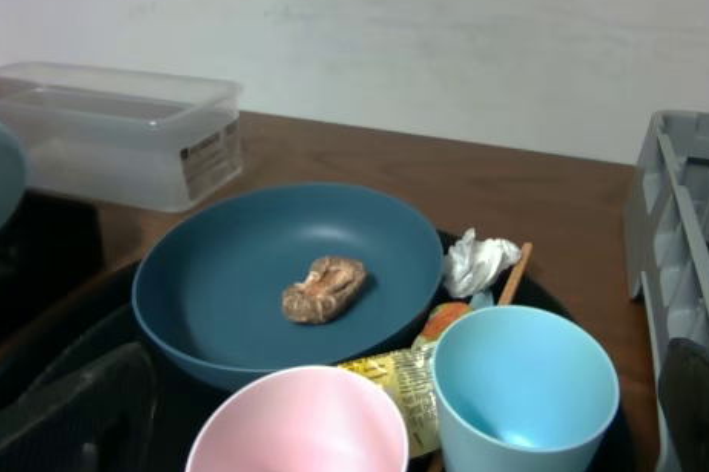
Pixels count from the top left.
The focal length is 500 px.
For moving the pink cup near [310, 425] to the blue plate near [218, 270], state the direction in the image: up or down.
up
Is 100 millimeters forward too short, in the sense that the gripper's fingertips would stop short of the pink cup near [310, 425]? Reply YES or NO.
NO
In the camera view, which horizontal direction from the pink cup near [310, 425] is the gripper in?
right
